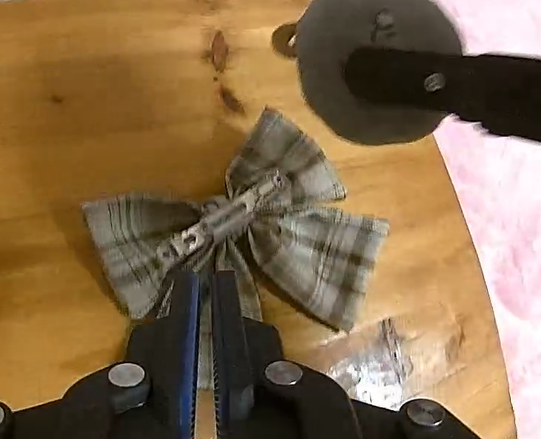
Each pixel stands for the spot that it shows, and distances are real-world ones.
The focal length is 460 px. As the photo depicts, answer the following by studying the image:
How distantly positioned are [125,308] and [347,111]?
0.472 ft

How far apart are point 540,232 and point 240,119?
521mm

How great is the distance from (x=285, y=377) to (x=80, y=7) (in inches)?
11.17

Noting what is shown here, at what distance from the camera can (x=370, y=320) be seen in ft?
0.938

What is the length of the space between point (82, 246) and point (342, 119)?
14.7cm

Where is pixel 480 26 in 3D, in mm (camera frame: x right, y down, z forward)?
(362, -306, 659)

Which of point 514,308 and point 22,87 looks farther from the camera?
point 514,308

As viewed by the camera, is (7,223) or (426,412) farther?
(7,223)

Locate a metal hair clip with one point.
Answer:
[239,215]

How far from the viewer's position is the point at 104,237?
210mm

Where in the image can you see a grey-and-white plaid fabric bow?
(298,244)

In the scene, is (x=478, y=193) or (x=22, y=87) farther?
(x=478, y=193)

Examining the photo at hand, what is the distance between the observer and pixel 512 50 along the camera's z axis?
67.9cm

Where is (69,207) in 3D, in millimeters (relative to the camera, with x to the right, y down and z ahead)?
(-108, -5, 231)

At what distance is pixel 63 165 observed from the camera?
236 mm

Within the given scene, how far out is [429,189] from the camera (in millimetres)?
338

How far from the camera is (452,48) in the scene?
156mm

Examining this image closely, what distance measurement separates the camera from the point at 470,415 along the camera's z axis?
29.2 cm

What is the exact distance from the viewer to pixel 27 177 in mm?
227
